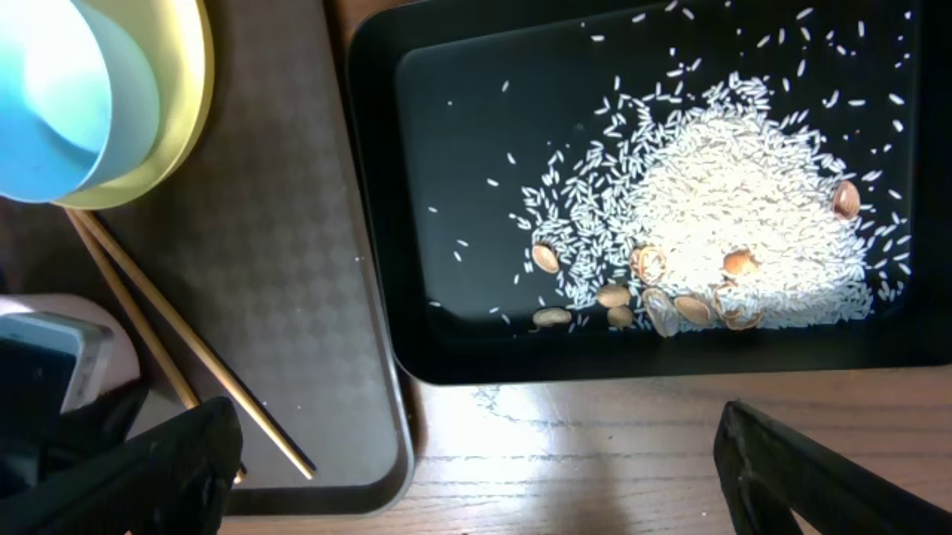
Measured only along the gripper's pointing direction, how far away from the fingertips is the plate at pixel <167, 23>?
around 235 millimetres
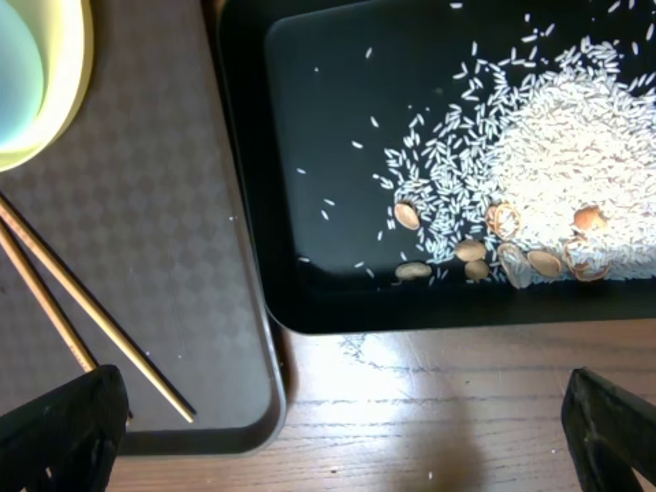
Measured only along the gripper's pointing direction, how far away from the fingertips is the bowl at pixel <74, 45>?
around 223 millimetres
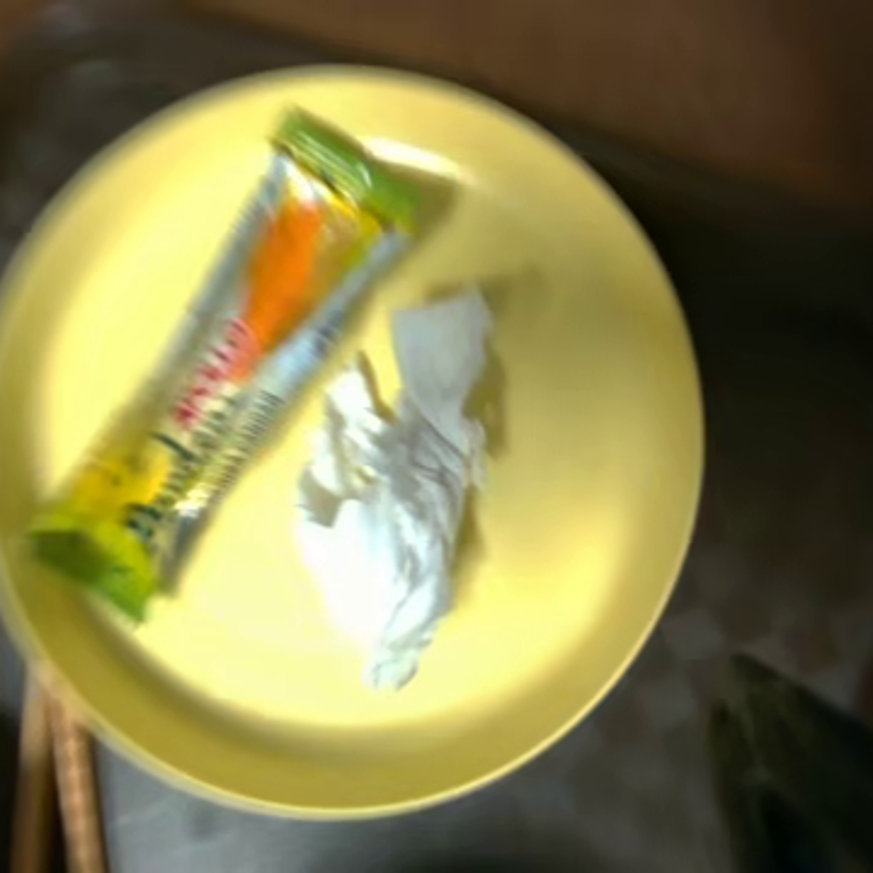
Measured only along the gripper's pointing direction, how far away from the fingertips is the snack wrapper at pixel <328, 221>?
around 138 millimetres
